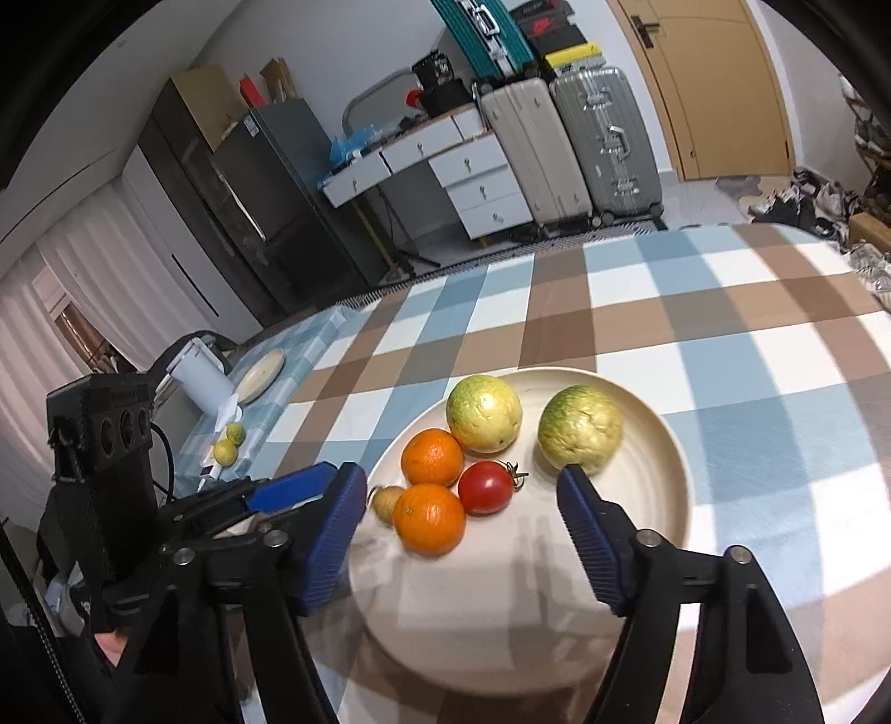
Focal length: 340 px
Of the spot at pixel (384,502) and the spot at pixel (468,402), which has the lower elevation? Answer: the spot at pixel (384,502)
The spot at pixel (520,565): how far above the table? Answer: 0 millimeters
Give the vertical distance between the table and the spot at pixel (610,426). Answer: 39 millimeters
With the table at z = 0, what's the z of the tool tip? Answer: 78 millimeters
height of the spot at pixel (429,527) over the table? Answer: 33 millimeters
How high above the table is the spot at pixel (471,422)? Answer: 42 millimeters
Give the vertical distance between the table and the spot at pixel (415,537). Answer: 31 millimeters
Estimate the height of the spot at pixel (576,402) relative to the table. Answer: 49 millimeters
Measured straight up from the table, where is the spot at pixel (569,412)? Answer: 49 millimeters
